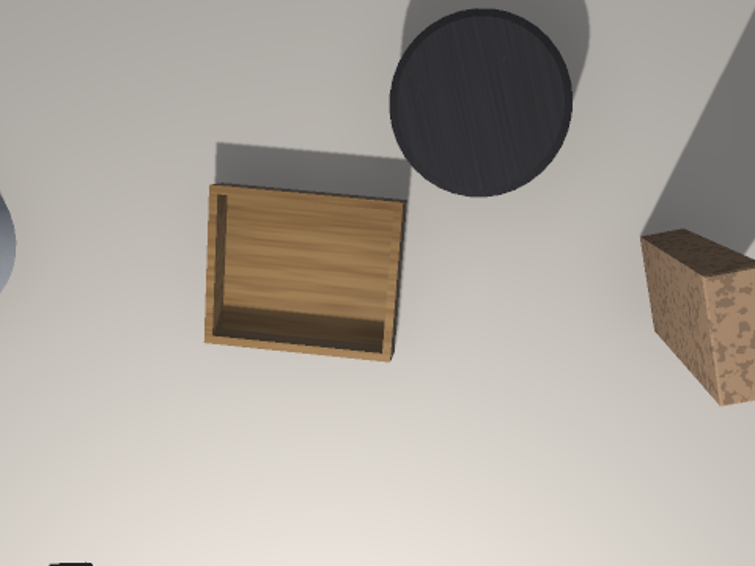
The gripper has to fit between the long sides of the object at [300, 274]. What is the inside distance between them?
0.073 metres
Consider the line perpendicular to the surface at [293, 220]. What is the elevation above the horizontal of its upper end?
90°
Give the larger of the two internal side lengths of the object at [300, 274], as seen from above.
0.088 metres
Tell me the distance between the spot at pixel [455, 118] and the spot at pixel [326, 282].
0.111 metres
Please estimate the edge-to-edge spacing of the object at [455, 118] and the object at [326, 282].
0.016 metres
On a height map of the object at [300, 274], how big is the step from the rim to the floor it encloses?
0.017 metres
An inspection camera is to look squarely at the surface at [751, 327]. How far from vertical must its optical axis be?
0°
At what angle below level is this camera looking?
78°
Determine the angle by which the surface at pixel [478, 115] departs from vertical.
90°
